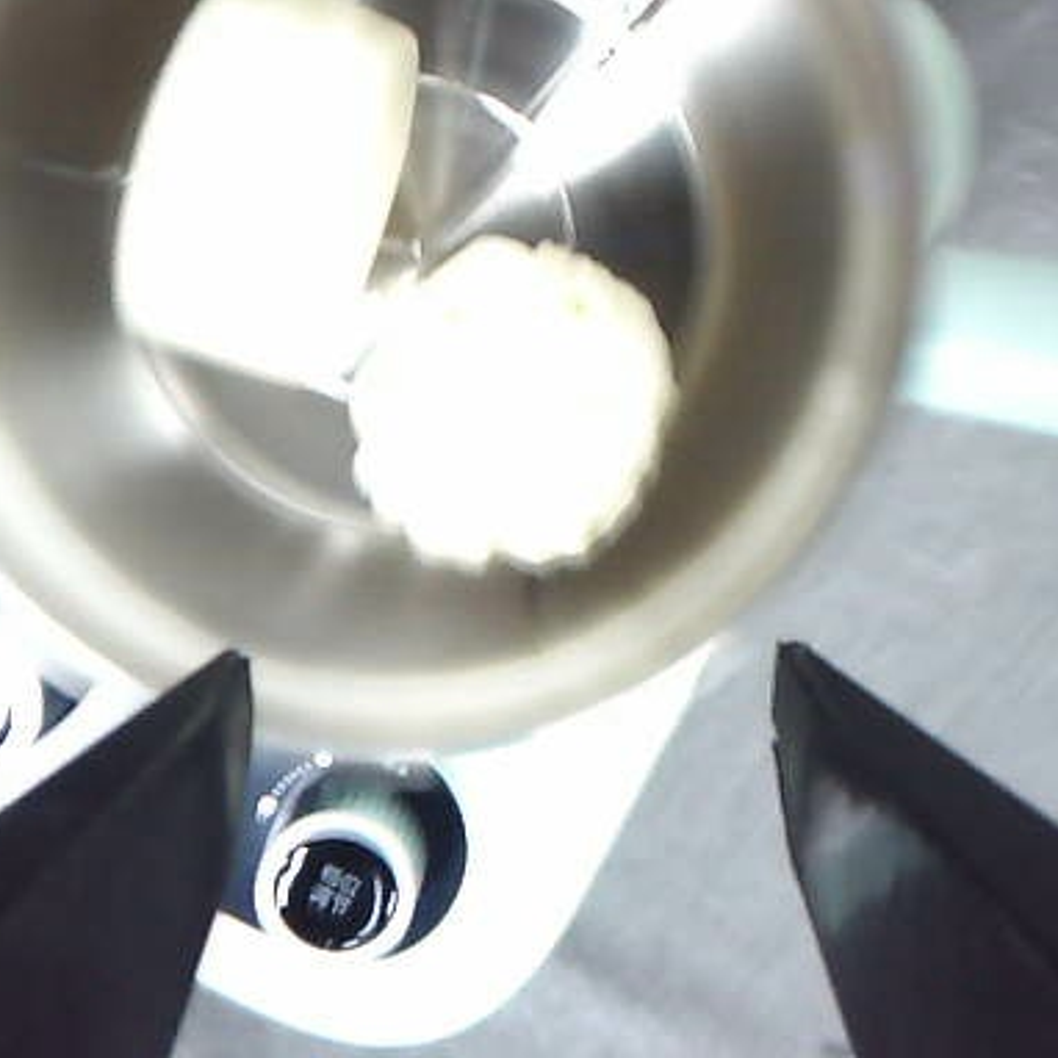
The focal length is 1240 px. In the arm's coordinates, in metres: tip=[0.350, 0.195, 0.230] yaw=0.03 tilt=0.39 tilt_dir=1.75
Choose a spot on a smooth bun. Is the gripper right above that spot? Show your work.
Smooth bun: at (261, 175)
Where the gripper would land: (540, 583)
Error right in the picture ≈ -0.042 m
Error up in the picture ≈ 0.062 m
Picture right, in the arm's axes = (cos(yaw), sin(yaw)) = (cos(0.03), sin(0.03)) = (1.000, 0.030)
Picture up, in the arm's axes = (-sin(yaw), cos(yaw)) = (-0.030, 1.000)
Move = error right × picture right + error up × picture up = -0.042 × (1.000, 0.030) + 0.062 × (-0.030, 1.000) = (-0.044, 0.061) m
Goal = tip + move = (0.350, 0.195) + (-0.044, 0.061) = (0.306, 0.256) m
Length of the move = √((-0.044)² + 0.061²) = 0.075 m
Lined up (within 0.02 m)? 0.075 ≥ 0.02, so no
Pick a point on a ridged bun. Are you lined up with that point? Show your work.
Ridged bun: at (513, 402)
Where the gripper would land: (540, 583)
Error right in the picture ≈ -0.005 m
Error up in the picture ≈ 0.028 m
Picture right, in the arm's axes = (cos(yaw), sin(yaw)) = (cos(0.03), sin(0.03)) = (1.000, 0.030)
Picture up, in the arm's axes = (-sin(yaw), cos(yaw)) = (-0.030, 1.000)
Move = error right × picture right + error up × picture up = -0.005 × (1.000, 0.030) + 0.028 × (-0.030, 1.000) = (-0.006, 0.028) m
Goal = tip + move = (0.350, 0.195) + (-0.006, 0.028) = (0.344, 0.223) m
Length of the move = √((-0.006)² + 0.028²) = 0.029 m
Lined up (within 0.02 m)? 0.029 ≥ 0.02, so no
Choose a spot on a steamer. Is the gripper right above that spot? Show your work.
Steamer: at (763, 502)
Where the gripper would land: (540, 583)
Error right in the picture ≈ 0.032 m
Error up in the picture ≈ 0.015 m
Picture right, in the arm's axes = (cos(yaw), sin(yaw)) = (cos(0.03), sin(0.03)) = (1.000, 0.030)
Picture up, in the arm's axes = (-sin(yaw), cos(yaw)) = (-0.030, 1.000)
Move = error right × picture right + error up × picture up = 0.032 × (1.000, 0.030) + 0.015 × (-0.030, 1.000) = (0.032, 0.016) m
Goal = tip + move = (0.350, 0.195) + (0.032, 0.016) = (0.382, 0.211) m
Length of the move = √(0.032² + 0.016²) = 0.036 m
Lined up (within 0.02 m)? 0.036 ≥ 0.02, so no
